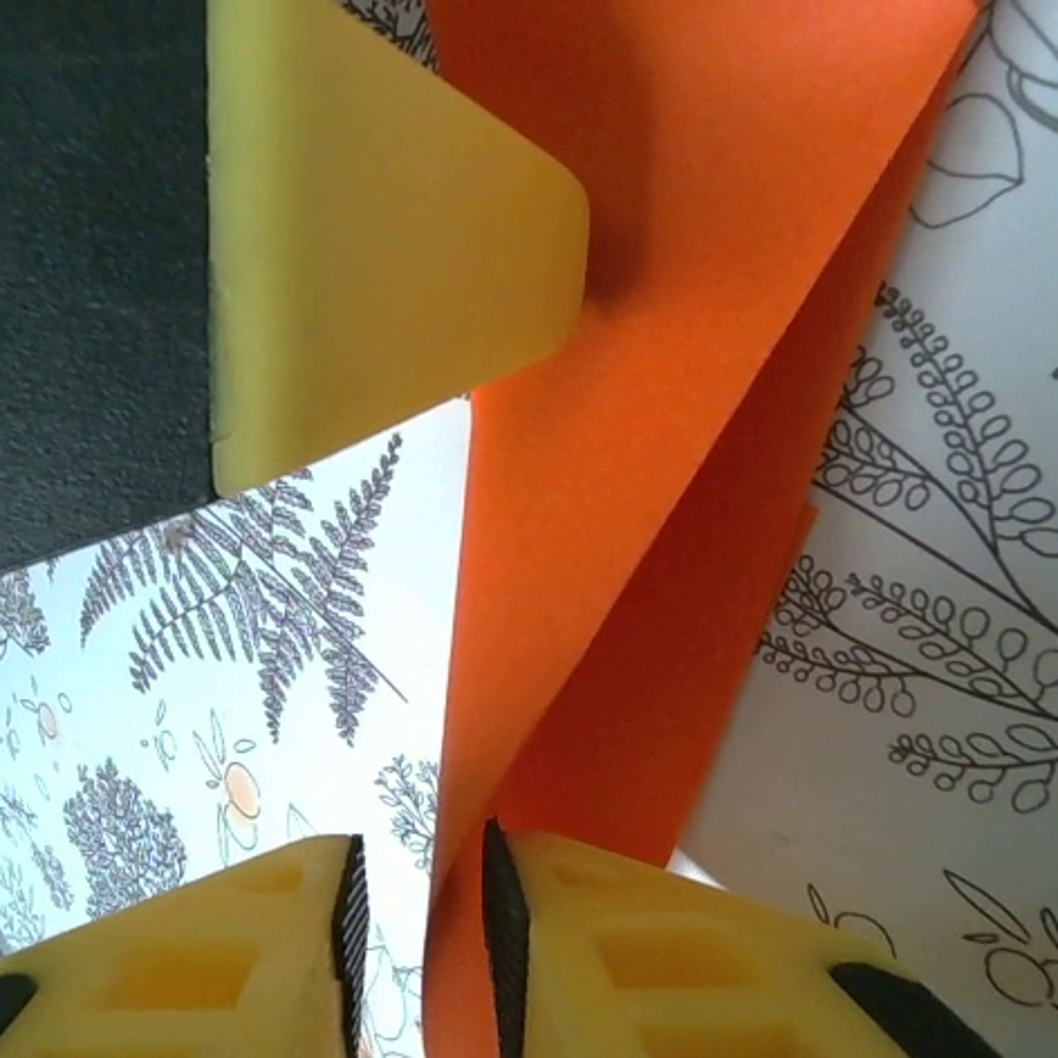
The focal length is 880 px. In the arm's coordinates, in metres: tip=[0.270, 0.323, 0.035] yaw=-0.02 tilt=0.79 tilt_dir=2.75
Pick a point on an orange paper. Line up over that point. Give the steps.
Orange paper: at (740, 135)
Going straight down, the gripper lands at: (487, 834)
Offset right in the image ≈ 0.024 m
Offset up in the image ≈ 0.073 m
Image right, in the arm's axes = (cos(yaw), sin(yaw)) = (cos(-0.02), sin(-0.02)) = (1.000, -0.020)
Image up, in the arm's axes = (-sin(yaw), cos(yaw)) = (0.020, 1.000)
Move = offset right * image right + offset up * image up = 0.024 * (1.000, -0.020) + 0.073 * (0.020, 1.000) = (0.025, 0.073) m
Target = tip + move = (0.270, 0.323) + (0.025, 0.073) = (0.295, 0.396) m
Distance to move = sqrt(0.025^2 + 0.073^2) = 0.077 m
Lined up before moving (within 0.02 m)? 0.077 >= 0.02, so no
